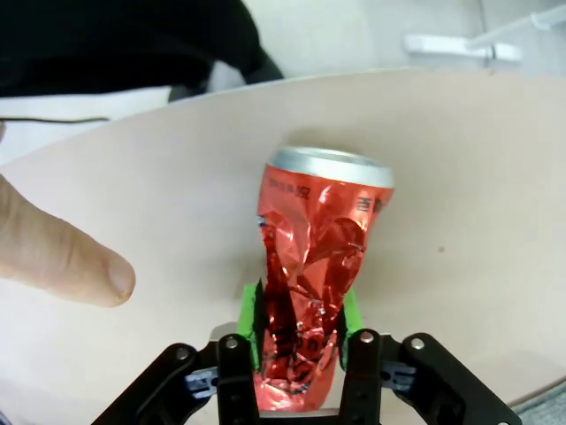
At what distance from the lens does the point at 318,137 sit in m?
0.151

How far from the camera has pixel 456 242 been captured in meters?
0.160

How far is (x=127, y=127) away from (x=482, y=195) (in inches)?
7.61

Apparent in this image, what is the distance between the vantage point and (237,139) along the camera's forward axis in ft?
0.502

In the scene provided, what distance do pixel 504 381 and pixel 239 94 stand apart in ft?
0.890

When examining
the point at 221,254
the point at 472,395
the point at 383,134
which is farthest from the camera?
the point at 221,254

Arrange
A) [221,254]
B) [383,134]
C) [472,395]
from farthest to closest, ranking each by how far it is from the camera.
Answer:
[221,254]
[383,134]
[472,395]

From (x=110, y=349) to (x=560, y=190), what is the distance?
317 millimetres

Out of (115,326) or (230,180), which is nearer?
(230,180)

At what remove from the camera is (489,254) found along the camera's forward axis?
0.161m

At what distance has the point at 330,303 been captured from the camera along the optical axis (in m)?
0.122

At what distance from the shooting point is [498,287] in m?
0.166

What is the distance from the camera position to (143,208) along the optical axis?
6.51 inches

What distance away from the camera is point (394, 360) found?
98mm

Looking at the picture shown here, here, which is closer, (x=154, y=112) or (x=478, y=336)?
(x=154, y=112)

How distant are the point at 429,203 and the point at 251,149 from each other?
94 mm

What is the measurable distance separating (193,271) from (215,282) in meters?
0.014

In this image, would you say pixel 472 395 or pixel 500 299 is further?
pixel 500 299

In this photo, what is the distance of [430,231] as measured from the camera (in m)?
0.160

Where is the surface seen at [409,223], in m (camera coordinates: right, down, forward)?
(0.066, 0.002, 0.159)

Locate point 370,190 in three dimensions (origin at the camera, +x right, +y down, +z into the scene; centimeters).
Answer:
(3.1, -1.0, 11.0)

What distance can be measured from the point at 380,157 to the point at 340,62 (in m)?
0.854

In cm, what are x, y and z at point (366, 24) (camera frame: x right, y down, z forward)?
(25.9, -58.7, 83.2)
